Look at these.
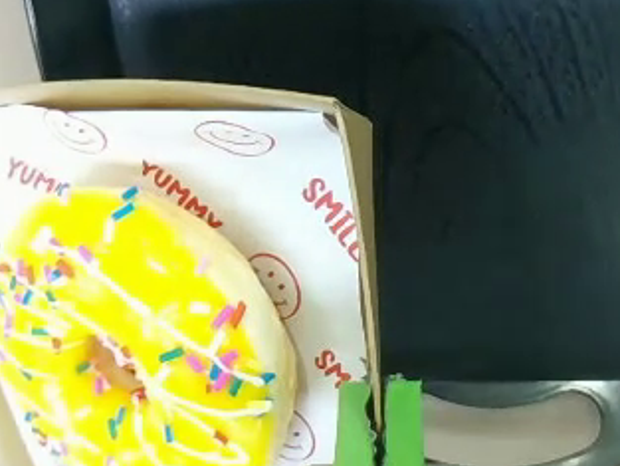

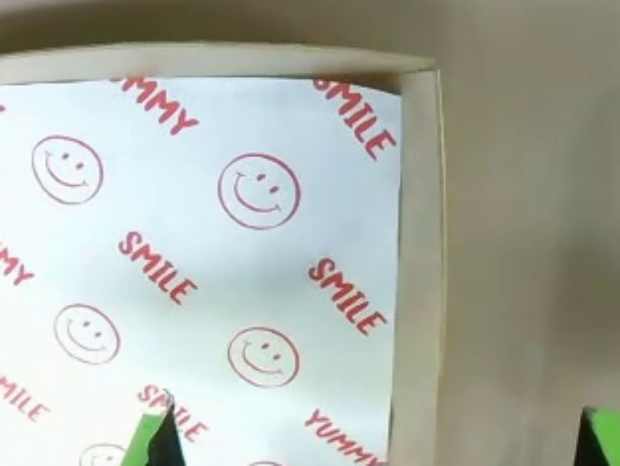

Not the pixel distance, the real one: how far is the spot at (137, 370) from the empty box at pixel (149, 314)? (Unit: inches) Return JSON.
{"result_in": 0.7}
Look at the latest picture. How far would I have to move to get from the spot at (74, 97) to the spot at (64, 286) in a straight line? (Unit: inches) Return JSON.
{"result_in": 1.8}
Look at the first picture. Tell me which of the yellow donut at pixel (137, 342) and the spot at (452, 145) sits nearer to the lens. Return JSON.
{"result": "yellow donut at pixel (137, 342)"}
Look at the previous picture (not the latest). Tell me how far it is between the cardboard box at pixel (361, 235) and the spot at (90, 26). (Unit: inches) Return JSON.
{"result_in": 6.0}
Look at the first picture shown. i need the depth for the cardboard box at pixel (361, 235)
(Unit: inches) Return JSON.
{"result_in": 5.6}
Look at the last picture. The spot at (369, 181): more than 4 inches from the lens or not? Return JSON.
{"result": true}
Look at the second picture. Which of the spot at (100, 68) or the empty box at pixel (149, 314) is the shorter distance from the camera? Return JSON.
{"result": "spot at (100, 68)"}
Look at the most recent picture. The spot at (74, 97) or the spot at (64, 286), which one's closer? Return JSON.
{"result": "spot at (74, 97)"}
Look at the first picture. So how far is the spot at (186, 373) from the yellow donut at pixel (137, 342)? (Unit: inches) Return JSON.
{"result_in": 0.5}
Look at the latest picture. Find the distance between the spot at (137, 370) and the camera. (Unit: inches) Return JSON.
{"result_in": 6.7}
